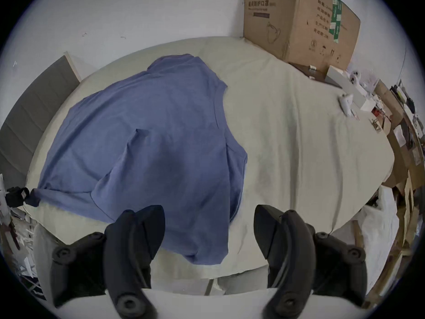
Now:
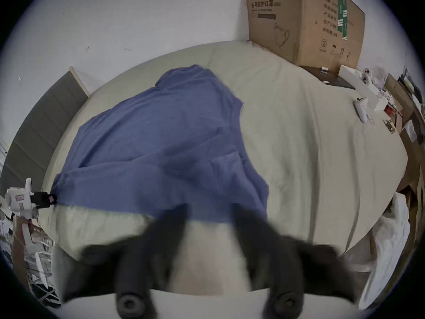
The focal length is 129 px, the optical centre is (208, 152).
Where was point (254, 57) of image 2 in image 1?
[244, 51]
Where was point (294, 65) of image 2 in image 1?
[283, 61]
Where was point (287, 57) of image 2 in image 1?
[277, 53]
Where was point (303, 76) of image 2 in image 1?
[289, 70]
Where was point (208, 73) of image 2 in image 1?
[198, 60]
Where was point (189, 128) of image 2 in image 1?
[175, 104]
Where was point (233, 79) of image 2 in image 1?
[221, 67]
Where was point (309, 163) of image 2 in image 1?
[288, 139]
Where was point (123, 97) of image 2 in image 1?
[114, 80]
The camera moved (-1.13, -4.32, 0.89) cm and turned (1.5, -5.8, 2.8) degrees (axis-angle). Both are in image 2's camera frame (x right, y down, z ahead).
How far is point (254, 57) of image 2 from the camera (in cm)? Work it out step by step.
In image 1: (244, 51)
Lens distortion: too large to triangulate
Depth by eye ~ 44.0 cm
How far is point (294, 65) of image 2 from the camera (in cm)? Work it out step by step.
In image 1: (283, 61)
Lens distortion: too large to triangulate
Depth by eye ~ 38.1 cm
